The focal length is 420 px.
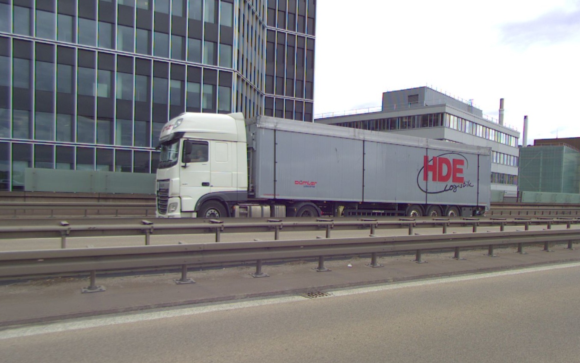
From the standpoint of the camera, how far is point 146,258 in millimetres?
6011

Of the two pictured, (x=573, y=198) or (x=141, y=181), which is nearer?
(x=141, y=181)

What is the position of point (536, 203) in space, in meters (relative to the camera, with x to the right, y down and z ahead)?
(22.55, 1.98, 38.31)

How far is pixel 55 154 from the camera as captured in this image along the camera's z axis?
37.5 meters

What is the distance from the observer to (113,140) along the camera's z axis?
39.7 meters

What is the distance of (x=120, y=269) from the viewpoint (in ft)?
21.9

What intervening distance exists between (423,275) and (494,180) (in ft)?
55.0

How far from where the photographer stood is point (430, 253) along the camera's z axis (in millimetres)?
9796

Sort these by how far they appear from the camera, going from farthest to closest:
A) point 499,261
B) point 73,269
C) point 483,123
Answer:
point 483,123 → point 499,261 → point 73,269

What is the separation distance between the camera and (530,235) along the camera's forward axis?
11.1 metres

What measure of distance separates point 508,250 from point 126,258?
945 cm

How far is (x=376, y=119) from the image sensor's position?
226 feet

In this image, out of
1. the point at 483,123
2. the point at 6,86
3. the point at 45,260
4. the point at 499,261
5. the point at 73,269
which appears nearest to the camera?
the point at 45,260

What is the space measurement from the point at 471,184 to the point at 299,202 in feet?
33.6

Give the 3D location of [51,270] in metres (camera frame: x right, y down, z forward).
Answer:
(-3.57, 1.28, 6.25)

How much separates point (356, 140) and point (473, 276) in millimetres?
9987

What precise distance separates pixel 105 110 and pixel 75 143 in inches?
155

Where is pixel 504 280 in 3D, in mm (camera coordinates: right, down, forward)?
(3910, 1740, 7596)

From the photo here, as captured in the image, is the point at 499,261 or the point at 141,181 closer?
the point at 499,261

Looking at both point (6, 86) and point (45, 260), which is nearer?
point (45, 260)

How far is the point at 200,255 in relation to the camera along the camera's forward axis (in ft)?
21.1

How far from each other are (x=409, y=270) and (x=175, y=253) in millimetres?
4439

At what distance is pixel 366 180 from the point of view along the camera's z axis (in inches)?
692
